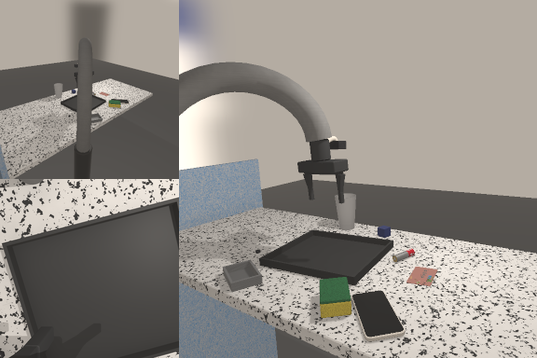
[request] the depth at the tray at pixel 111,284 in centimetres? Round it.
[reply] 28 centimeters
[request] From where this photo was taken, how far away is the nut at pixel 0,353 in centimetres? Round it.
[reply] 30 centimeters
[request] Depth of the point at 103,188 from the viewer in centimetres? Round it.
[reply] 27 centimeters
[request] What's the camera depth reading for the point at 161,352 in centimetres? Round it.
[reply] 27 centimeters
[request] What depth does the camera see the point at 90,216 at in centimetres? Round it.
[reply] 28 centimeters
